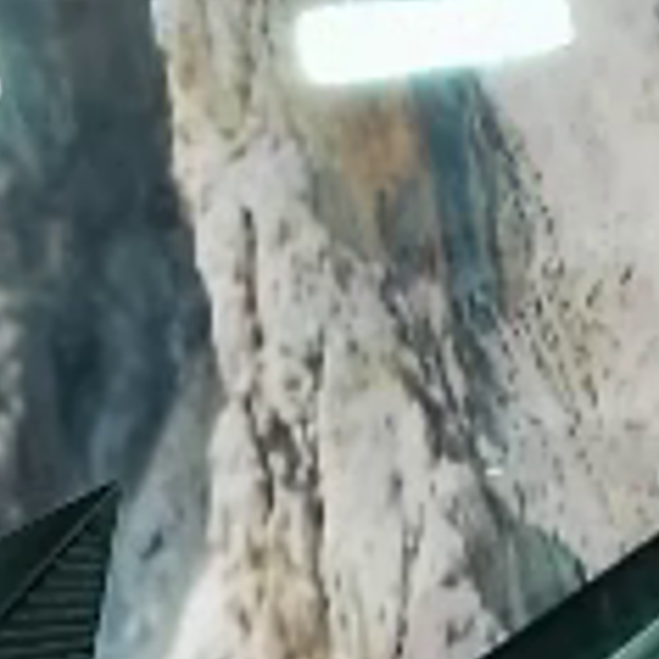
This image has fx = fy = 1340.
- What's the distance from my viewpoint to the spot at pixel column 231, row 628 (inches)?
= 19.0
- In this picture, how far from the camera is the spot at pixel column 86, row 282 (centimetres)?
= 45.6
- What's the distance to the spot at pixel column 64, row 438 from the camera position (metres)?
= 0.444
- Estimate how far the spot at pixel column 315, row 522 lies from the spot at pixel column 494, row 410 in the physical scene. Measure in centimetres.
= 12.7
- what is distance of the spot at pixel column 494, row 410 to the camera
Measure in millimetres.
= 608
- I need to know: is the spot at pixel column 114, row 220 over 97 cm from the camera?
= No.
